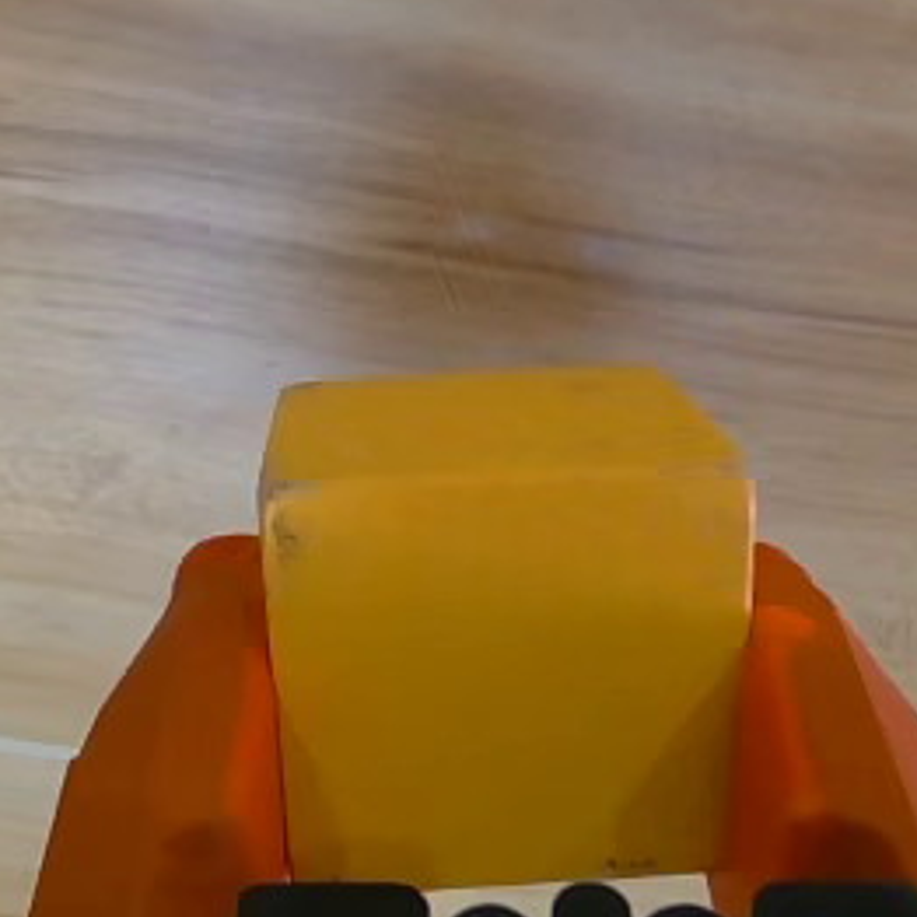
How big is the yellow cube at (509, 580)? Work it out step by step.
Actual span ≈ 4.8 cm
Edges: (498, 376), (526, 879)
Apparent span = sqrt((526 - 498)^2 + (879 - 376)^2) = 504 px
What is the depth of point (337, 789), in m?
0.121
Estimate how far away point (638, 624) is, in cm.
11.6
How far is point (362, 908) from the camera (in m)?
0.080
